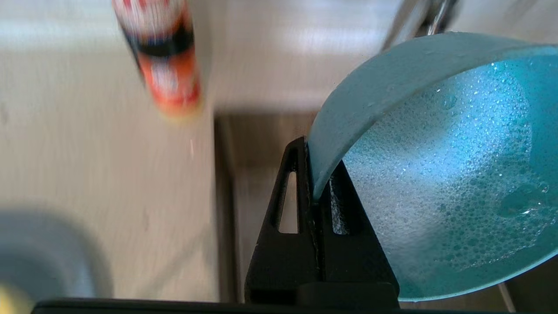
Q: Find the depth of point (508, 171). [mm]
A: About 156 mm.
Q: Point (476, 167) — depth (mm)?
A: About 162 mm.
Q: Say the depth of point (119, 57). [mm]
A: About 375 mm.
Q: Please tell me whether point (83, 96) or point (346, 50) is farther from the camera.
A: Point (346, 50).
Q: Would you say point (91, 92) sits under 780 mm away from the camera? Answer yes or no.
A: Yes.
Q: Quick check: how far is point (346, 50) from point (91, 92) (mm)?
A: About 341 mm.
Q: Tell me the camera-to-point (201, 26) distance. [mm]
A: About 375 mm.
